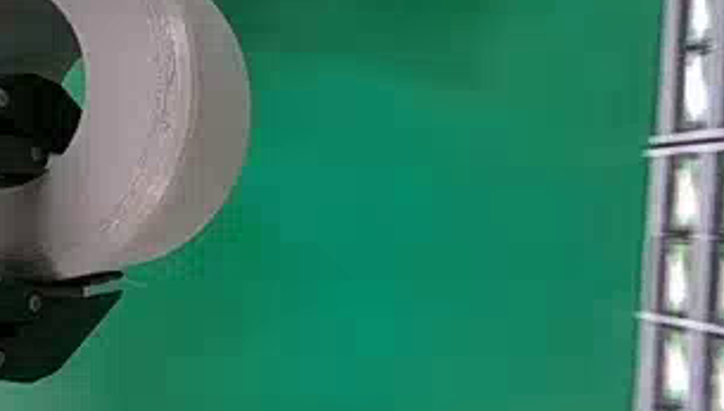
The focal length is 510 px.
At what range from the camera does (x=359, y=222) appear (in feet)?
1.162

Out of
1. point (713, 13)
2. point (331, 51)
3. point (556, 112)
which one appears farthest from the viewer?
point (713, 13)

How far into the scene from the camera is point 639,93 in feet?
1.704

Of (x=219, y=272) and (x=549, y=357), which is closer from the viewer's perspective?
(x=219, y=272)

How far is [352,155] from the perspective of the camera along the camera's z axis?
0.352 metres

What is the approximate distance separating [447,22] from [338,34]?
96mm

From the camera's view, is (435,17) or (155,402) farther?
(435,17)

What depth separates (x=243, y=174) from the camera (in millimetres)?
313

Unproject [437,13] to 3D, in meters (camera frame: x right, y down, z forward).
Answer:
(0.056, -0.143, 0.392)

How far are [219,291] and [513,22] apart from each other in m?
0.318

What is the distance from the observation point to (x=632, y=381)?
1.686 ft

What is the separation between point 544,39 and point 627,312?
0.272 m

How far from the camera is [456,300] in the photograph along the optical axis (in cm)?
39.7

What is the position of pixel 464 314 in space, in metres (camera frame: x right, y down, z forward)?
(0.078, 0.085, 0.401)

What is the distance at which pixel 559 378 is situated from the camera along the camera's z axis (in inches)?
18.01

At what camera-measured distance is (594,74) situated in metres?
0.485

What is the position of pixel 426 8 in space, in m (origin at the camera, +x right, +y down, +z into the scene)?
(0.046, -0.145, 0.387)

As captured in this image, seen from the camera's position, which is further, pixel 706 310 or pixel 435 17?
pixel 706 310

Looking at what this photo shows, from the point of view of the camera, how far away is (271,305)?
320 mm

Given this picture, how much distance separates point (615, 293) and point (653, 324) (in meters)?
0.051

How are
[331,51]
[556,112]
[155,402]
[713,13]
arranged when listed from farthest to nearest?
[713,13]
[556,112]
[331,51]
[155,402]

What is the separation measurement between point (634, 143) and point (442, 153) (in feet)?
0.784

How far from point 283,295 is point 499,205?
7.77 inches
